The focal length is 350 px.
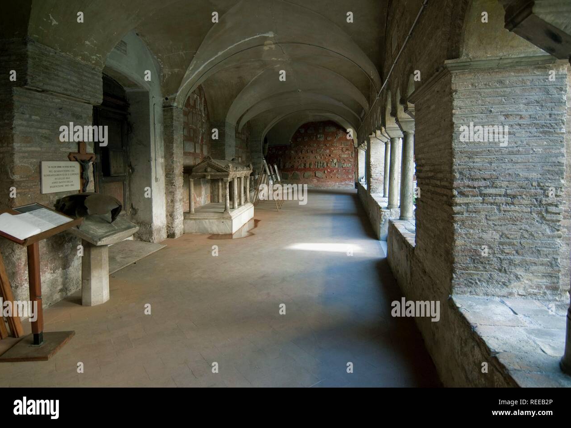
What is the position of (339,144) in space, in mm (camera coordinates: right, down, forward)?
(4040, -5181, 25967)

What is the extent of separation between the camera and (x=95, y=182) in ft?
24.1

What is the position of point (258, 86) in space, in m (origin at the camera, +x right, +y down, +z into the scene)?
(-1.04, -4.81, 13.17)

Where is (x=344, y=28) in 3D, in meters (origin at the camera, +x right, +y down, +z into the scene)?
(1.32, -4.13, 7.76)

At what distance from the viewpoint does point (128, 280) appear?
585 cm

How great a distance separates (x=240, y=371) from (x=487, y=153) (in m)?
2.93

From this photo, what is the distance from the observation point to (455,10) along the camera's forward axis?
3056mm

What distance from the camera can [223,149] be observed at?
1277 centimetres

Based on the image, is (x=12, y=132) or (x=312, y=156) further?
(x=312, y=156)

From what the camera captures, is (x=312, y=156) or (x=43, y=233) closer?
(x=43, y=233)

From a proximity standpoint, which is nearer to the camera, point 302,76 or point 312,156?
point 302,76

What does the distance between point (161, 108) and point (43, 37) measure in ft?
14.1

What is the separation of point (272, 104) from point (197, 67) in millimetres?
8177

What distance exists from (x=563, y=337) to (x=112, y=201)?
5.24m

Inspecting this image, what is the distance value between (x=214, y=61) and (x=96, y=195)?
5631mm

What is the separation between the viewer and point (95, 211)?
16.0ft

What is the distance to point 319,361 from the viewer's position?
3.42 m

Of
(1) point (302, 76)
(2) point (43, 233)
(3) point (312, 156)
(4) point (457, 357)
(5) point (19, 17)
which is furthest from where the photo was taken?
(3) point (312, 156)

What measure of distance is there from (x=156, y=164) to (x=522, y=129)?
7.80 m

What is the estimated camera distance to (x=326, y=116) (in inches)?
938

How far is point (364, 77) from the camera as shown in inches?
432

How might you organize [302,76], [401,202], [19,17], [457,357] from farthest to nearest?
[302,76]
[401,202]
[19,17]
[457,357]

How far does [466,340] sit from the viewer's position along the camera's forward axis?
2.60 meters
